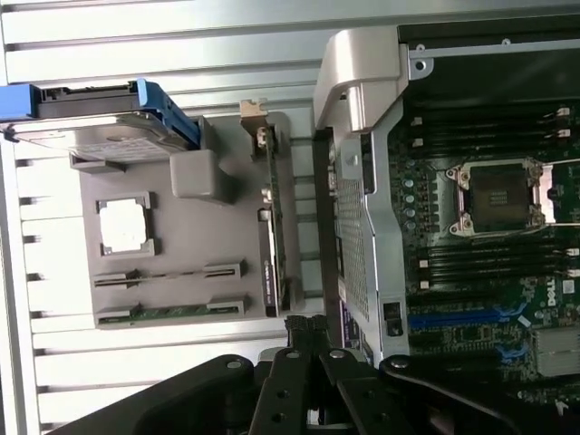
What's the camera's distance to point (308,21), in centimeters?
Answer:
37.3 centimeters
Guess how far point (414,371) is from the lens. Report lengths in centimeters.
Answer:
9.9 centimeters
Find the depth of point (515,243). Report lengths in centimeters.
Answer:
35.6 centimeters
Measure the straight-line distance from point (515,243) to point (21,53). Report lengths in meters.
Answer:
0.543 meters
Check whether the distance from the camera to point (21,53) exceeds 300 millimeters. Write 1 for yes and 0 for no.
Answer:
1
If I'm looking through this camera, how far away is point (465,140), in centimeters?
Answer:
35.3 centimeters
